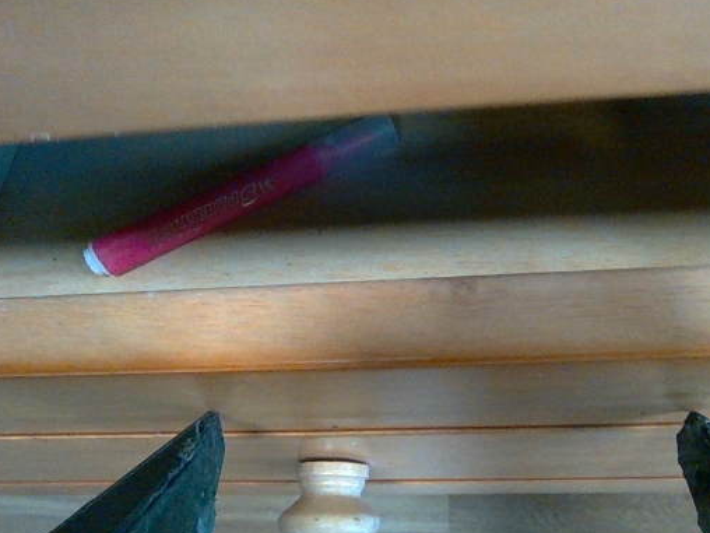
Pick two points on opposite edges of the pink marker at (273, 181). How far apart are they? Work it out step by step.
Real span ≈ 12.7 cm
Endpoints: (88, 266), (395, 127)
Span in pixels = √((395 - 88)² + (266 - 127)²) = 337 px
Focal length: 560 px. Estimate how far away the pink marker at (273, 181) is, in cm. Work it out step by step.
Depth = focal length × real span / span in pixels = 560 × 12.7 / 337 = 21.1 cm
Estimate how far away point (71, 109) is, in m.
0.088
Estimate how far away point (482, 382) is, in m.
0.087
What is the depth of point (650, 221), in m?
0.194
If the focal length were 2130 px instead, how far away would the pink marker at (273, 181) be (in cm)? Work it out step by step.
Depth = focal length × real span / span in pixels = 2130 × 12.7 / 337 = 80.3 cm
